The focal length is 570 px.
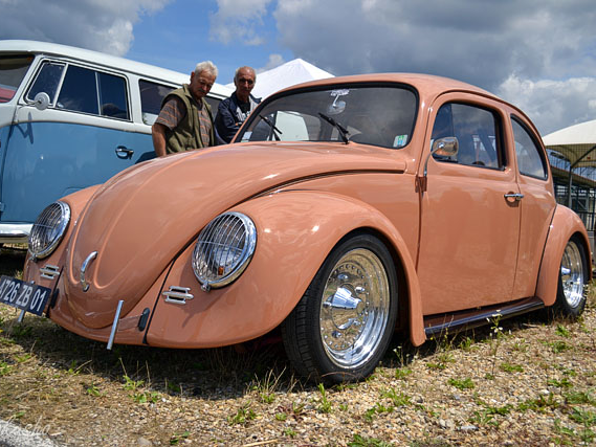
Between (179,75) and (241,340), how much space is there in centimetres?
518

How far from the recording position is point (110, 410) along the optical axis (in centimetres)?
230

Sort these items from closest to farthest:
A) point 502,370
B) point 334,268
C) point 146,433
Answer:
1. point 146,433
2. point 334,268
3. point 502,370

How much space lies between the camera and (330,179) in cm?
284

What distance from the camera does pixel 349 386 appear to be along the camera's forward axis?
268cm

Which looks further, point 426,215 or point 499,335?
point 499,335

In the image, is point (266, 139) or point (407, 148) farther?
point (266, 139)

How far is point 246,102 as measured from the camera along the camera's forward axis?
557cm

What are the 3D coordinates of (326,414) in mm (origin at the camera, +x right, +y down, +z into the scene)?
(119, 801, 2384)

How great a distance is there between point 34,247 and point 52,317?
0.51 m

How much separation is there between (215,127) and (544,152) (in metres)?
3.04

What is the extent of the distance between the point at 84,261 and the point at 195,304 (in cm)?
69

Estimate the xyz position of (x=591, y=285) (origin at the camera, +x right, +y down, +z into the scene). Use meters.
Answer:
(2.88, 0.61, 5.56)

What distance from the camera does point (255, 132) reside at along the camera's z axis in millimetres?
4065

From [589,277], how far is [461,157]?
211cm

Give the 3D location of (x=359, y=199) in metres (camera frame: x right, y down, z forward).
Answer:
(0.32, -0.12, 2.91)

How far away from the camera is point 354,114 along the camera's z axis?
3.53 metres

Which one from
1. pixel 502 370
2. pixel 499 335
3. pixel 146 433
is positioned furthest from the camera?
pixel 499 335

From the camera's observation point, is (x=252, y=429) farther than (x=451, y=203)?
No

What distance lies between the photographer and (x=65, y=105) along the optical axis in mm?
5484

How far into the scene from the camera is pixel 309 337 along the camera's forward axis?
2.44 meters

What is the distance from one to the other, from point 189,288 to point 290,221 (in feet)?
1.70

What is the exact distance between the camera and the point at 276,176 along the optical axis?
2.69m
